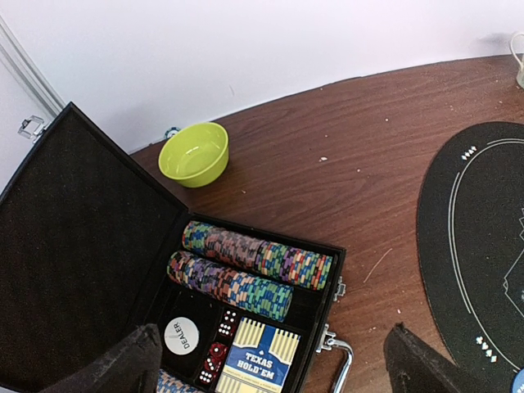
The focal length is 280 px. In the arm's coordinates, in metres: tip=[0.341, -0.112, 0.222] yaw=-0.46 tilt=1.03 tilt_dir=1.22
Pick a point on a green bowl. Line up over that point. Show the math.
Green bowl: pixel (193, 157)
Where the gripper would land: (307, 358)
Offset right in the image ~ -0.165 m
Offset up in the image ~ 0.295 m
Image right, in the arm's axes = (cos(yaw), sin(yaw)) = (cos(-0.46), sin(-0.46)) = (0.896, -0.444)
Image up, in the arm's axes = (-sin(yaw), cos(yaw)) = (0.444, 0.896)
Move = offset right * image right + offset up * image up = -0.165 * (0.896, -0.444) + 0.295 * (0.444, 0.896) = (-0.017, 0.338) m
New position = tip + move = (0.341, -0.112) + (-0.017, 0.338) = (0.324, 0.226) m
Distance to move = sqrt((-0.017)**2 + 0.338**2) = 0.338 m
Lined up before the move (within 0.02 m)? 0.338 >= 0.02, so no
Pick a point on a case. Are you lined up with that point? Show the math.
Case: pixel (92, 228)
Where the gripper would land: (307, 358)
Offset right in the image ~ -0.216 m
Offset up in the image ~ 0.113 m
Image right, in the arm's axes = (cos(yaw), sin(yaw)) = (cos(-0.46), sin(-0.46)) = (0.896, -0.444)
Image up, in the arm's axes = (-sin(yaw), cos(yaw)) = (0.444, 0.896)
Move = offset right * image right + offset up * image up = -0.216 * (0.896, -0.444) + 0.113 * (0.444, 0.896) = (-0.143, 0.197) m
New position = tip + move = (0.341, -0.112) + (-0.143, 0.197) = (0.198, 0.085) m
Distance to move = sqrt((-0.143)**2 + 0.197**2) = 0.243 m
Lined up (within 0.02 m)? 0.243 >= 0.02, so no
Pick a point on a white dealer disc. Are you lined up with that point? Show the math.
White dealer disc: pixel (181, 335)
Where the gripper would land: (307, 358)
Offset right in the image ~ -0.151 m
Offset up in the image ~ 0.025 m
Image right, in the arm's axes = (cos(yaw), sin(yaw)) = (cos(-0.46), sin(-0.46)) = (0.896, -0.444)
Image up, in the arm's axes = (-sin(yaw), cos(yaw)) = (0.444, 0.896)
Move = offset right * image right + offset up * image up = -0.151 * (0.896, -0.444) + 0.025 * (0.444, 0.896) = (-0.124, 0.089) m
New position = tip + move = (0.341, -0.112) + (-0.124, 0.089) = (0.217, -0.023) m
Distance to move = sqrt((-0.124)**2 + 0.089**2) = 0.153 m
Lined up (within 0.02 m)? 0.153 >= 0.02, so no
